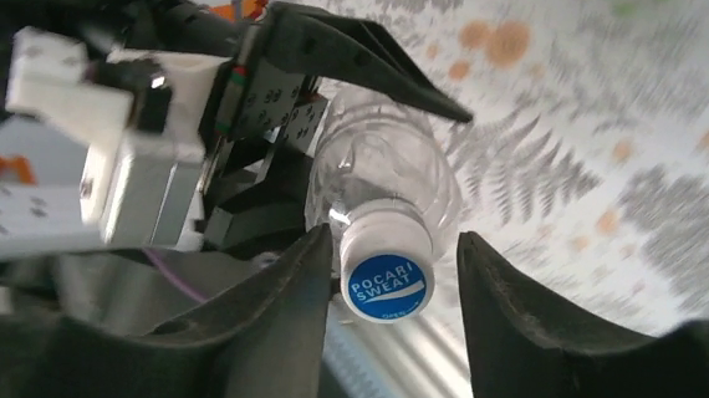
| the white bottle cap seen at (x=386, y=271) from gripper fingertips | 1 cm |
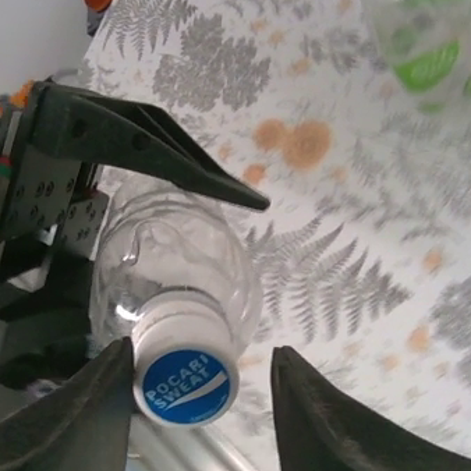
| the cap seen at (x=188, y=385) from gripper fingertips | 1 cm |
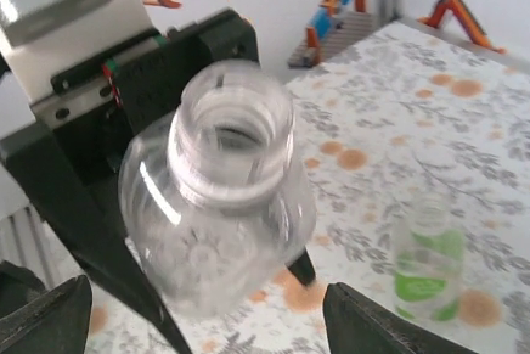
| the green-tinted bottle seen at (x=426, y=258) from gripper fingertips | 31 cm |
